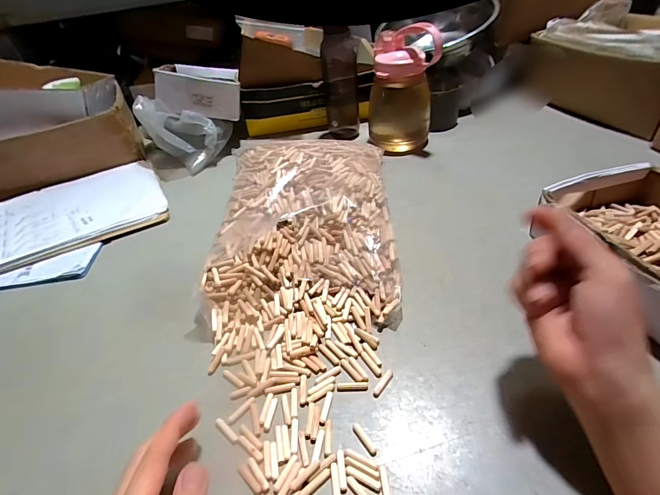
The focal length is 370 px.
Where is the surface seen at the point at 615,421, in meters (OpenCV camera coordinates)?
(0.189, 0.115, 0.243)

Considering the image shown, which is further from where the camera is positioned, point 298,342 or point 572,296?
point 298,342

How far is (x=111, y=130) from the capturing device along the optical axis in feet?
2.316

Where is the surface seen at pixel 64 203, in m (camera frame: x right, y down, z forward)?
(-0.467, -0.077, 0.643)

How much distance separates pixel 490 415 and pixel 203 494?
0.240m

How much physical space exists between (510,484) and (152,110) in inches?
30.59

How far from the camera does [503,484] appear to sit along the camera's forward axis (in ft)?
0.927

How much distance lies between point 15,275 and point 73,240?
85 millimetres

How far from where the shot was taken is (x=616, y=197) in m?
0.502

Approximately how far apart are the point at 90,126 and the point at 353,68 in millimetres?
509

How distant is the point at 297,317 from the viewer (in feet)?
1.352

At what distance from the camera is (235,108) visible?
28.45 inches

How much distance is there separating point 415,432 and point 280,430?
0.392 ft

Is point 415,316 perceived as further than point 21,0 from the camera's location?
No

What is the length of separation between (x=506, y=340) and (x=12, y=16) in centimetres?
105.8

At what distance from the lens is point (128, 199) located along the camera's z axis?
64.7cm

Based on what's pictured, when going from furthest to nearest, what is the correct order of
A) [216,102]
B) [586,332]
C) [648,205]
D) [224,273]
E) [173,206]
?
[216,102], [173,206], [648,205], [224,273], [586,332]

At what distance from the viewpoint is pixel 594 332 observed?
0.254 meters

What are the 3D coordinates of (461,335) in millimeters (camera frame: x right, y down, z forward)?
(140, 94, 389)

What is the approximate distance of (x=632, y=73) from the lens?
0.668 metres

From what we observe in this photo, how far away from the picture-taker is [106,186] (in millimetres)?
679

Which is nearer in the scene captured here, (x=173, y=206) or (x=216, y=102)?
(x=173, y=206)

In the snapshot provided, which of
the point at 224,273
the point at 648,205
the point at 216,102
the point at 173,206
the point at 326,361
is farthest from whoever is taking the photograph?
the point at 216,102
